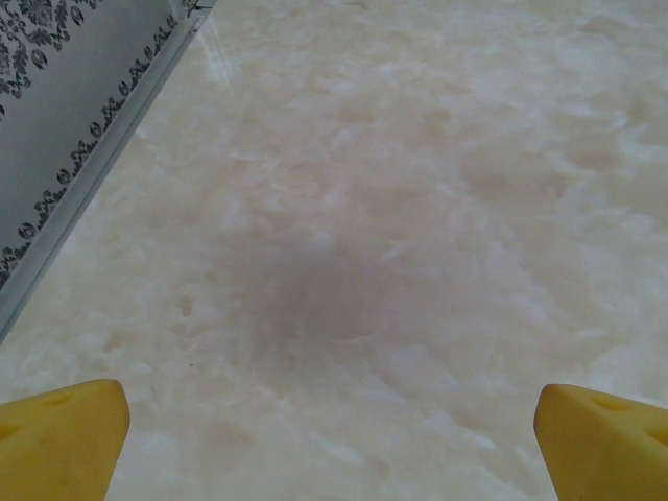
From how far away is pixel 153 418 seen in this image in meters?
0.227

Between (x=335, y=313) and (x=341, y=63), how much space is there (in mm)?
230

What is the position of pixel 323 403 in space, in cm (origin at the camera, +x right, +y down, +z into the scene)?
(-0.2, 8.1, 22.2)

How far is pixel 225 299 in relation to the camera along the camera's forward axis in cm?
25.8

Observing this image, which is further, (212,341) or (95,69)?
(95,69)

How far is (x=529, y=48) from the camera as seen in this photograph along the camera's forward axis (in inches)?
13.49

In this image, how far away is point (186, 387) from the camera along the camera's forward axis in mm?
233

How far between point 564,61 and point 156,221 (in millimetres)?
346

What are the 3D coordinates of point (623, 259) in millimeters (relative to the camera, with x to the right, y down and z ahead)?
(179, 3, 245)

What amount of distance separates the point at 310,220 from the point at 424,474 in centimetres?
16.4

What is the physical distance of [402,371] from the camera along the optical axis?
0.226 meters

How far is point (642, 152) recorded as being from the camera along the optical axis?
281 mm

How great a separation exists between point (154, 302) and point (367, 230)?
145 millimetres

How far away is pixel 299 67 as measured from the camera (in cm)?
35.9

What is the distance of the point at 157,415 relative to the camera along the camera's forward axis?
0.227 m

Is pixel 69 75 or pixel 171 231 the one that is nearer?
pixel 171 231

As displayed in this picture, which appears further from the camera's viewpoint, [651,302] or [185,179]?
[185,179]

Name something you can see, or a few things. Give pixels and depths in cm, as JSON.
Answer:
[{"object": "side wall", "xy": [63, 125], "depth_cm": 36.1}]
